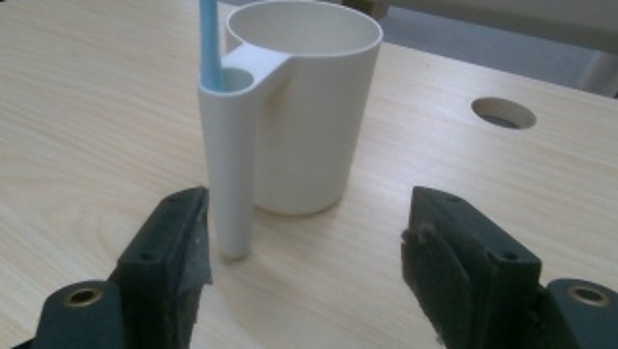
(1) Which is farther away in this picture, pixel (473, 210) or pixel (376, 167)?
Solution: pixel (376, 167)
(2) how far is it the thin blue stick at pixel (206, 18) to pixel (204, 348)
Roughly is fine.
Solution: approx. 13 cm
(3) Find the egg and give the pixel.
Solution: I'd need a view that shows the egg, and this one doesn't.
